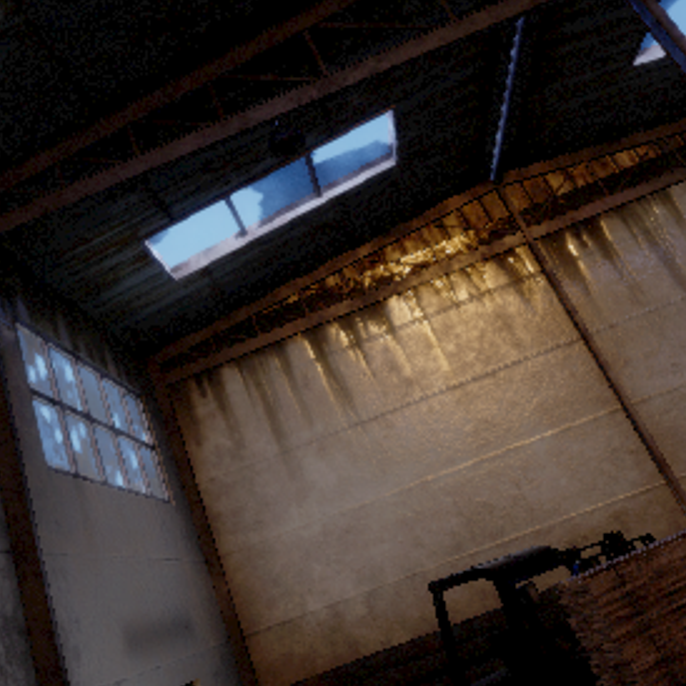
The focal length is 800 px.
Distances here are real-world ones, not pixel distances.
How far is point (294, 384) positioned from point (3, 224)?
8.48 m

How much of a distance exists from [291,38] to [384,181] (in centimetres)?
572

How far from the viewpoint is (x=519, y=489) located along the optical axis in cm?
1565

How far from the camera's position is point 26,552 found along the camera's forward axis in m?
7.76

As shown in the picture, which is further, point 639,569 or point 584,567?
point 584,567

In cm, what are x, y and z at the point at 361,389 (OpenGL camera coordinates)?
(24, -79, -1624)

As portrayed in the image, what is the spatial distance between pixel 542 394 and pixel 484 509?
2.33 meters

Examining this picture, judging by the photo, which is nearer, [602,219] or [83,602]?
[83,602]

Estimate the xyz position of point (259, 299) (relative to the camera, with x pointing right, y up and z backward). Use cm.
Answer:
(-179, 95, -1665)

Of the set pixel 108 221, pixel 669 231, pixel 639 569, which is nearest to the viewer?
pixel 639 569

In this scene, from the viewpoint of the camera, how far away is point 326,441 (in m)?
16.0

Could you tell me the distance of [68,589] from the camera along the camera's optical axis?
8.83 metres

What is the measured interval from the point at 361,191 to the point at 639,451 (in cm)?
652

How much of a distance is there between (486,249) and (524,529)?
510 centimetres

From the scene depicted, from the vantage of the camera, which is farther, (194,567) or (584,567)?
(194,567)

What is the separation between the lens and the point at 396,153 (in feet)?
44.8

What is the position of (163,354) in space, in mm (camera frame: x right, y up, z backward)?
(-3743, -209, -16502)

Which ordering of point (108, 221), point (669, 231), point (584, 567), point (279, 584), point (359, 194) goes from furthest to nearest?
point (669, 231) > point (279, 584) > point (359, 194) > point (108, 221) > point (584, 567)

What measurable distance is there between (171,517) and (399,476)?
4.27 meters

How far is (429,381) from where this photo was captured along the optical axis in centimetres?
1619

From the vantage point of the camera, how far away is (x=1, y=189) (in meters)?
8.76

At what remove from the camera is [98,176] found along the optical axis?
870cm

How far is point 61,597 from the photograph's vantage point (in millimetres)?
8575
